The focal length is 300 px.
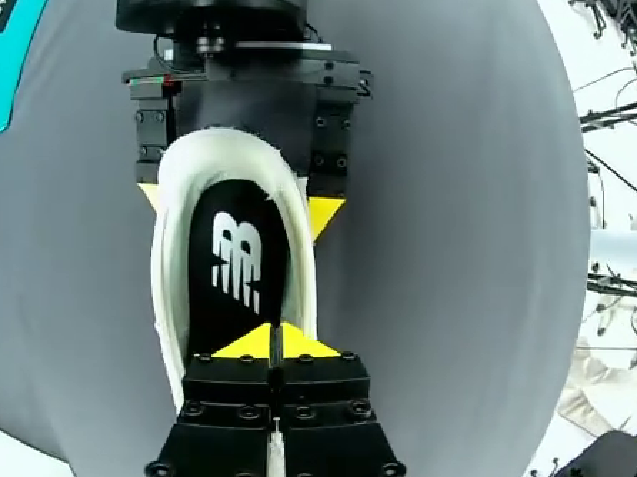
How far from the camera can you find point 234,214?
6.45 inches

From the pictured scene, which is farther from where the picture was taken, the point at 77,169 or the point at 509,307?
the point at 509,307

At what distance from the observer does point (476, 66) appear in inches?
9.28

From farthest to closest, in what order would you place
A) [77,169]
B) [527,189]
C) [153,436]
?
[527,189] > [153,436] > [77,169]

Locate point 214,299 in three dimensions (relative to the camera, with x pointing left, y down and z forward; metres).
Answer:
(0.060, 0.037, 0.168)

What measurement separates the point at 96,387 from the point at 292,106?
0.304m

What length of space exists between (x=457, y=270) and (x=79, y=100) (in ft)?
1.188

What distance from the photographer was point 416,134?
22.7 centimetres

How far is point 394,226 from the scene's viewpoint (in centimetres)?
22.8

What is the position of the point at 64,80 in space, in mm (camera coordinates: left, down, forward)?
(230, -142, 174)

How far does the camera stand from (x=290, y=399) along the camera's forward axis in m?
0.072

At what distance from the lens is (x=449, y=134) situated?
0.232 metres

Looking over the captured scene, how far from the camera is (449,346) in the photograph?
0.804 feet

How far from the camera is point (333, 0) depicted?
0.210 meters

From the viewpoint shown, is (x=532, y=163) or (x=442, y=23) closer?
(x=442, y=23)

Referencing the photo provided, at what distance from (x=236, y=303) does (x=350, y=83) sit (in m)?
0.135

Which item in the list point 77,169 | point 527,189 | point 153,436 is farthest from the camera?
point 527,189

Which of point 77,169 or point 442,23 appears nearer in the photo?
point 77,169

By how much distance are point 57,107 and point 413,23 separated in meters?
0.344

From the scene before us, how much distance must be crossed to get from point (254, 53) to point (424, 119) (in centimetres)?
16.2

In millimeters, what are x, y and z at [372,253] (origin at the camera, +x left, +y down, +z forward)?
(-41, 12, 227)

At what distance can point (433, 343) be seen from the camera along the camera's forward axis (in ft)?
0.794

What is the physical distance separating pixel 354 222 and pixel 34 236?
280mm
